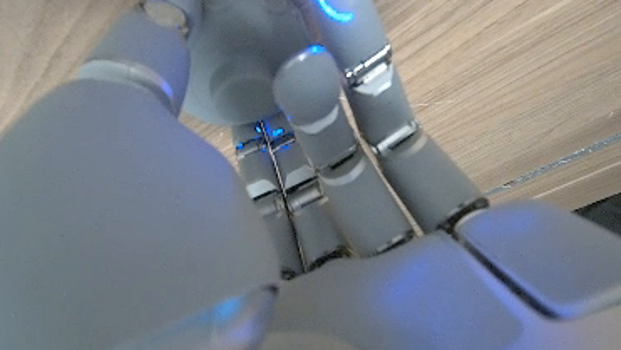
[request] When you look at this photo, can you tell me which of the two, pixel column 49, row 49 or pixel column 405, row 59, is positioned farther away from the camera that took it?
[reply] It would be pixel column 405, row 59.
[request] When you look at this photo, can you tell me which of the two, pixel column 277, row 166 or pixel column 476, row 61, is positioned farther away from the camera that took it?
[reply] It would be pixel column 476, row 61.
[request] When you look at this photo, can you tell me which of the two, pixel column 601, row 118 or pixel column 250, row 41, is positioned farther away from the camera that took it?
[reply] It would be pixel column 601, row 118.
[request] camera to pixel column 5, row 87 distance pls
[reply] Somewhere near 5.2 in.
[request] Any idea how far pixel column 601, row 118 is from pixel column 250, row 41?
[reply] Close to 10.9 in.
